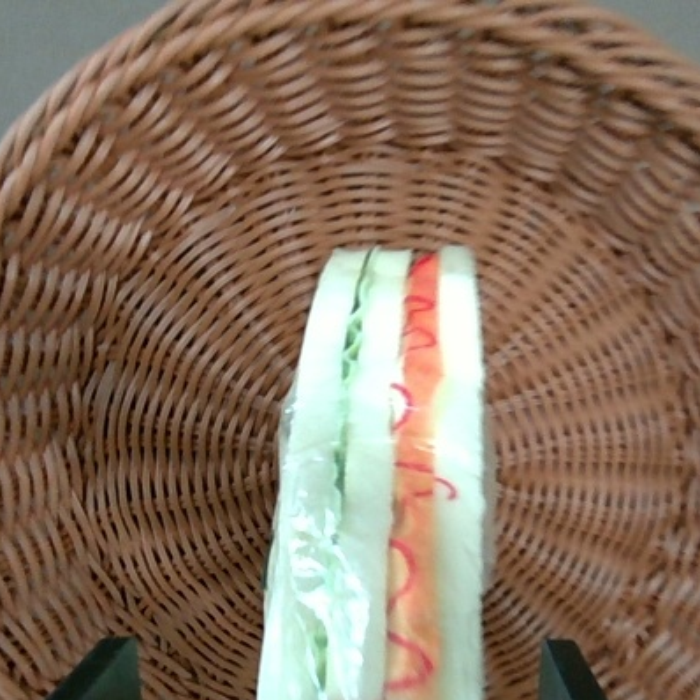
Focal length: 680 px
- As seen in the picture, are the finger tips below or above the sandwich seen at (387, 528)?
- In the picture, the finger tips are below the sandwich seen at (387, 528).
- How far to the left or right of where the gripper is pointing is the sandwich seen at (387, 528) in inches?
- Just about 0.4 inches to the right.
